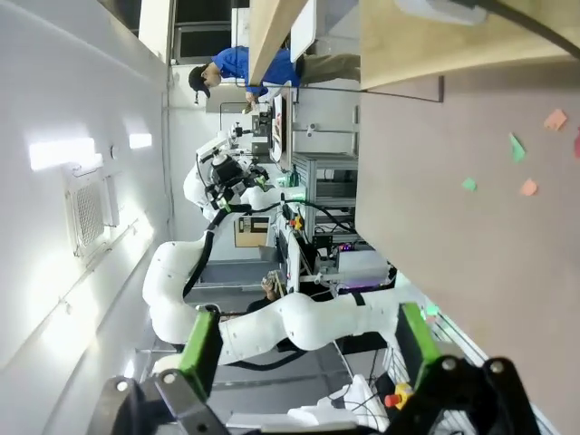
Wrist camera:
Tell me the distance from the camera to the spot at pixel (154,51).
approximately 4.258 m

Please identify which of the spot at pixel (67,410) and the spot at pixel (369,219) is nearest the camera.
the spot at pixel (369,219)

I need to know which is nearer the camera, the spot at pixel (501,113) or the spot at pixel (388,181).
the spot at pixel (501,113)

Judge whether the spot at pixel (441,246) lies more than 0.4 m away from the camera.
yes

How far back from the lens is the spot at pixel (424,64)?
approximately 0.300 m

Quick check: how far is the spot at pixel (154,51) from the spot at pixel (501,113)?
approximately 5.236 m

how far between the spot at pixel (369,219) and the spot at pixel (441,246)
approximately 0.343 m

